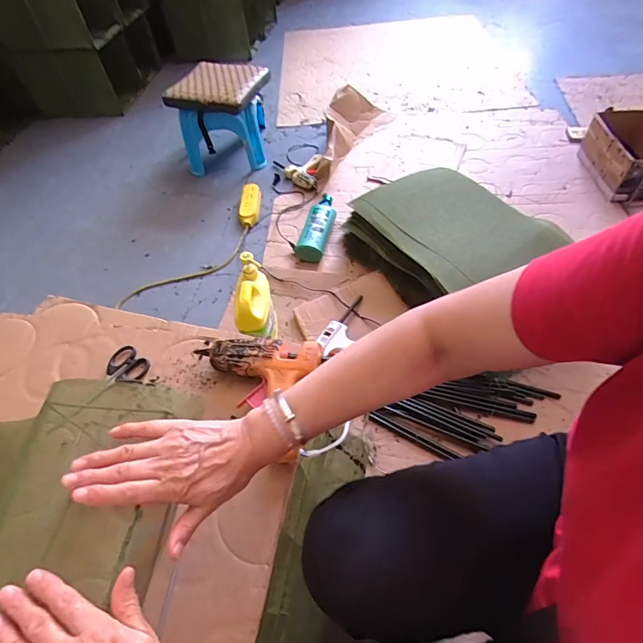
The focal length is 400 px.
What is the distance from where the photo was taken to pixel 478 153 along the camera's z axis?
1433 millimetres

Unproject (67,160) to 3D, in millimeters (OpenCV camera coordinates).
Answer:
(-1016, -647, 1603)

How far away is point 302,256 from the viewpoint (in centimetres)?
117.0

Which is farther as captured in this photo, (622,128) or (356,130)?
(356,130)

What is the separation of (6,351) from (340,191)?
3.452 ft

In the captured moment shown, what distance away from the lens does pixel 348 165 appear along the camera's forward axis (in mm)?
1451

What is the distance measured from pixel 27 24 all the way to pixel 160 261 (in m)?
1.239

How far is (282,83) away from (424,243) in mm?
1282

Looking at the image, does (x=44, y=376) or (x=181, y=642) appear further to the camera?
(x=44, y=376)

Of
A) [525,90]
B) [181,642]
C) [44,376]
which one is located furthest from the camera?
[525,90]

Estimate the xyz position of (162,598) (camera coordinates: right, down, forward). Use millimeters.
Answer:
(-171, 298, 429)

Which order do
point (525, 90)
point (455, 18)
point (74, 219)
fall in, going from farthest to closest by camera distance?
point (455, 18)
point (525, 90)
point (74, 219)

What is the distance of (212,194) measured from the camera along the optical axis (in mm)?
1436

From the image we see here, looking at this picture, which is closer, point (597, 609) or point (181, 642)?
point (597, 609)

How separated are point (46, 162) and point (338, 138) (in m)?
1.181

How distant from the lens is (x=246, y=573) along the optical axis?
43.8 cm

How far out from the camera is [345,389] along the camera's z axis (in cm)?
38.6

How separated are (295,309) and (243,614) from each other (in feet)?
2.323

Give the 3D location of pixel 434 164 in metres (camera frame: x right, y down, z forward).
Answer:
(0.411, -0.570, 1.455)

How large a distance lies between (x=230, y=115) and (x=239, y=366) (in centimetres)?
108.6

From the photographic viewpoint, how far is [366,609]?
0.337m

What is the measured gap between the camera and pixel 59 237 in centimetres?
131.3

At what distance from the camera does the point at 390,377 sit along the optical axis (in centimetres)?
38.2
